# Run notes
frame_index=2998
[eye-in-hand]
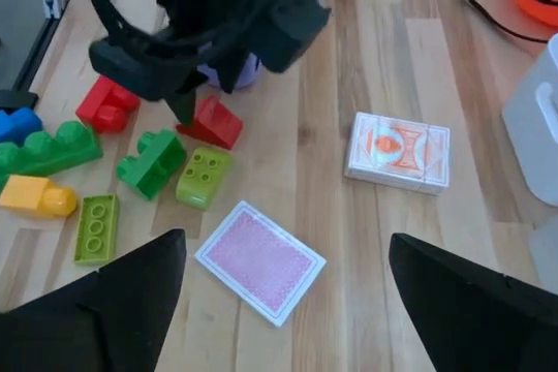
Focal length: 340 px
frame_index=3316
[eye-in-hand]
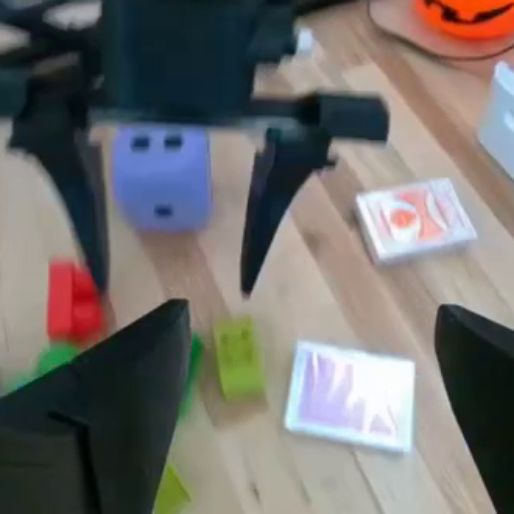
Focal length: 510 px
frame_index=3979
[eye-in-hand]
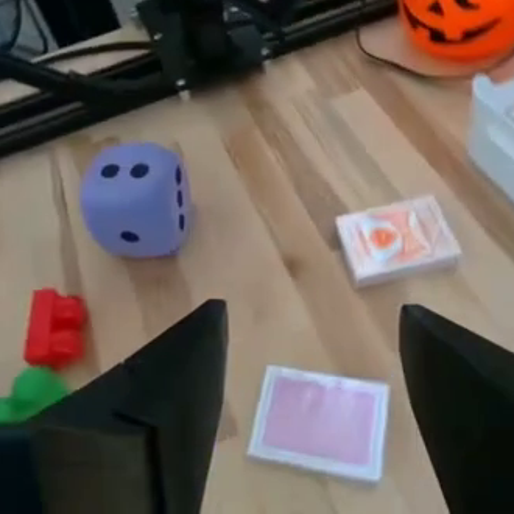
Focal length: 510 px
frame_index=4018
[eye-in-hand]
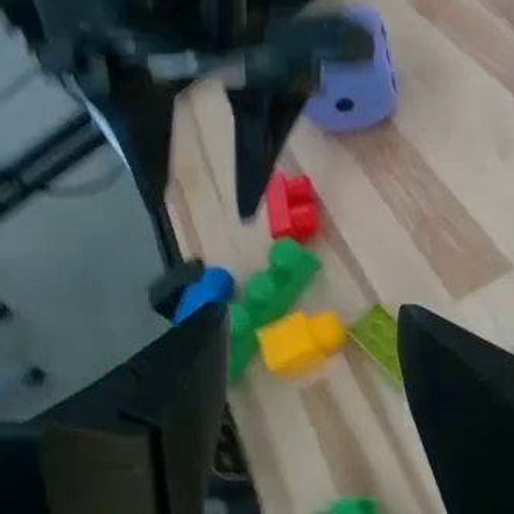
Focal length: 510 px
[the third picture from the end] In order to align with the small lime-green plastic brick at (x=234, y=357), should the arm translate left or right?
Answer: left
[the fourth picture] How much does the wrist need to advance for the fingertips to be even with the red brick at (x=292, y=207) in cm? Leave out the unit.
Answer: 31.1
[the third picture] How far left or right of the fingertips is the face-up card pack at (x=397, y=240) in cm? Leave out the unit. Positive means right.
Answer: 10.2
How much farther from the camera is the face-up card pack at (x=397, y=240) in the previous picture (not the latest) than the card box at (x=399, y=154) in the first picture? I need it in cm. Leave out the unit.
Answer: 11.8
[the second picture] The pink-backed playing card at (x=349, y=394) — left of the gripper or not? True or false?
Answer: False
